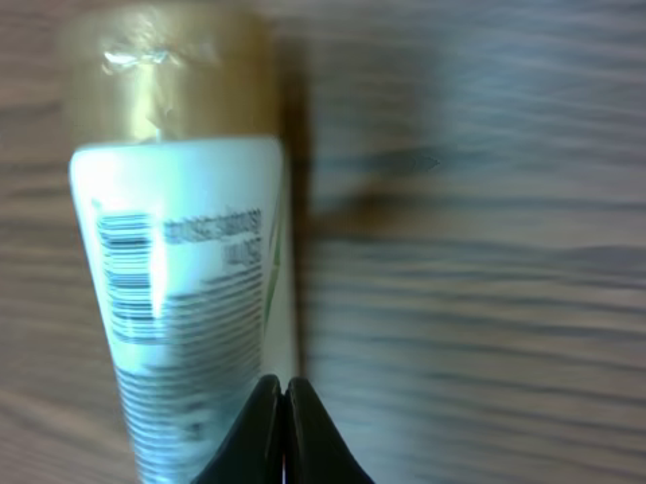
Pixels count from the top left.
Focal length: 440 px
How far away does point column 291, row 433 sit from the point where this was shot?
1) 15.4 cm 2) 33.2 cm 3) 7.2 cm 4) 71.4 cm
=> 3
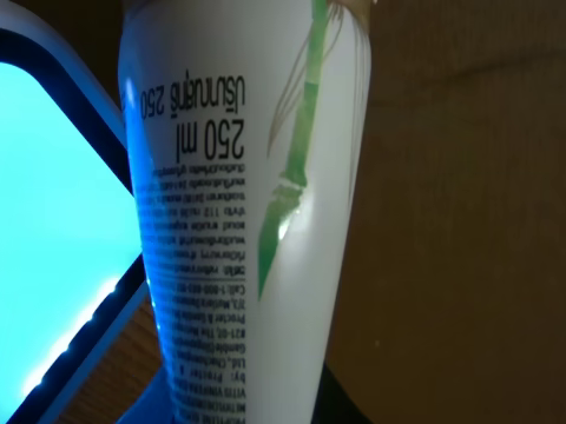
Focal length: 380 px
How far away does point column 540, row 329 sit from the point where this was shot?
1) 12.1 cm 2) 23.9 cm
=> 2
